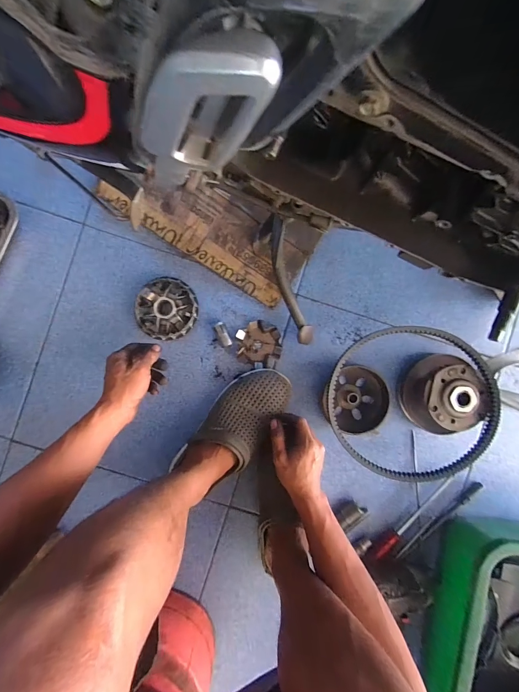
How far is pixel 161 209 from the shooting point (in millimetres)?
561

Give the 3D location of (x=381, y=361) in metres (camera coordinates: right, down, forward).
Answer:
(0.222, 0.028, 0.580)

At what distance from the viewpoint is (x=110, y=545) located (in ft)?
0.673

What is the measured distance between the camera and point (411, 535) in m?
0.563

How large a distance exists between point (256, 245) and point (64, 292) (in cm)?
35.1

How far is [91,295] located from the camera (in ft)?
1.862

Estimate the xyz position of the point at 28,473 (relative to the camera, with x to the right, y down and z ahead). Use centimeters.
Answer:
(-24.6, 13.6, 33.9)

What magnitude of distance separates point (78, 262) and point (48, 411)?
0.272 metres

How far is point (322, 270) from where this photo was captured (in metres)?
0.583

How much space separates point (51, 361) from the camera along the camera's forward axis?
56.6 cm

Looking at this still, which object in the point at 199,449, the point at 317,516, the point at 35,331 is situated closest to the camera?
the point at 317,516

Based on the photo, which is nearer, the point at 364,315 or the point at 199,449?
the point at 199,449

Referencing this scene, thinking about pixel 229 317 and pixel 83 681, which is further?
pixel 229 317

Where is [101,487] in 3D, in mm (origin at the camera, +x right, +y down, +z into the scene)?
(-273, 243, 550)

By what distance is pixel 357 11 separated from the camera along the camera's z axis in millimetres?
74

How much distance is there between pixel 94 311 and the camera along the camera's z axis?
22.33 inches

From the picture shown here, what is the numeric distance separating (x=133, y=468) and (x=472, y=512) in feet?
1.994

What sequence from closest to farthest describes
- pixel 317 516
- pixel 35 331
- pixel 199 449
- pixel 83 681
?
pixel 83 681
pixel 317 516
pixel 199 449
pixel 35 331

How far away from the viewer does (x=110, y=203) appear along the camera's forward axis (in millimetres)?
549

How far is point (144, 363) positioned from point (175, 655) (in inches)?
17.07

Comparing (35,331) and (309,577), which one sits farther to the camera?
(35,331)

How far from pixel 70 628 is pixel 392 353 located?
560mm

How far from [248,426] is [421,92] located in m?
0.446
